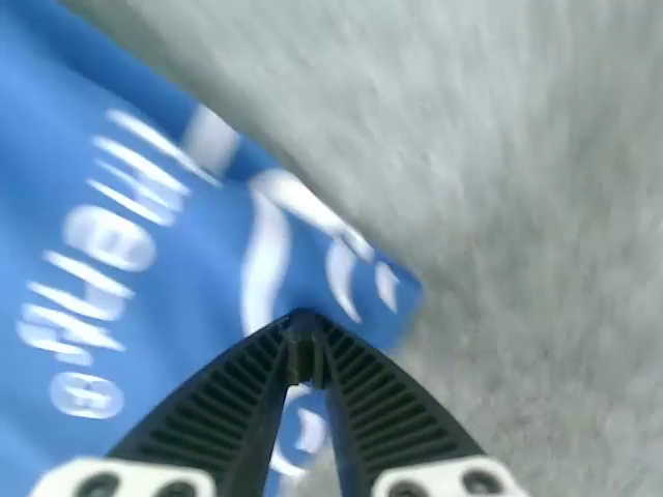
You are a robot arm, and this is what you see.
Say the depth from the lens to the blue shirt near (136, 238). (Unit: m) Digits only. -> 0.120
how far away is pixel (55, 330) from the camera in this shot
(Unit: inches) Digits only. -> 4.9
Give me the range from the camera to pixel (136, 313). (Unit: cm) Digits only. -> 12.6
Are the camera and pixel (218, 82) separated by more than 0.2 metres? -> No.
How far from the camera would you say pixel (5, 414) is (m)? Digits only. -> 0.131
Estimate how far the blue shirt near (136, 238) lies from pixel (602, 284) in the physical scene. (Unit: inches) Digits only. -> 5.5
